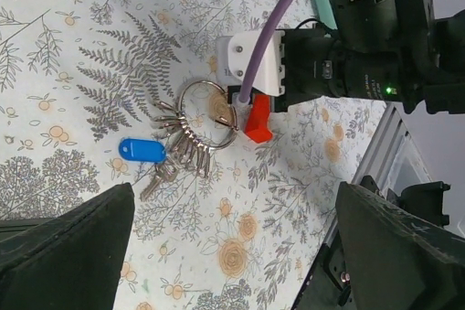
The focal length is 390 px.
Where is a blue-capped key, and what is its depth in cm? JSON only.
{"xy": [139, 150], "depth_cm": 37.5}
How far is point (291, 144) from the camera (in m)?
0.547
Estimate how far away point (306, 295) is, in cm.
49.5
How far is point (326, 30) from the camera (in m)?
0.391
